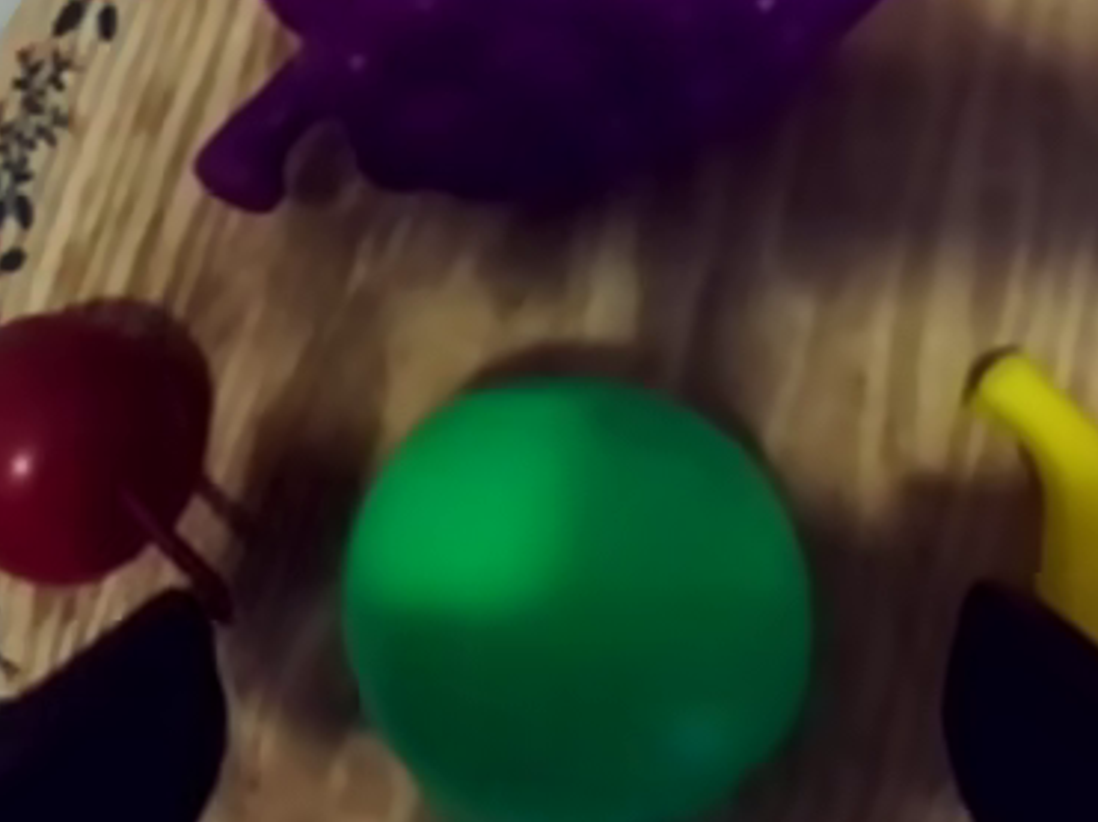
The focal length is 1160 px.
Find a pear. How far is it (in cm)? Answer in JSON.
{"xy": [577, 592], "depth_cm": 13.4}
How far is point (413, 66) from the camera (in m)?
0.149
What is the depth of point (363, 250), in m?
0.194
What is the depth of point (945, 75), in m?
0.176
